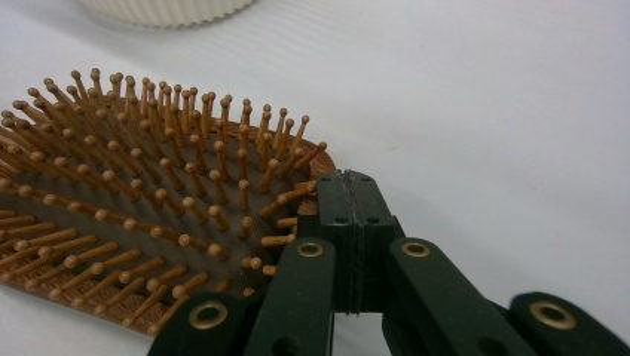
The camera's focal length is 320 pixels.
How far is the brush at (134, 223) from me, looking through this camera? In meters, please. It may not be in the frame, in which case answer 'skip'.
Answer:
0.090 meters
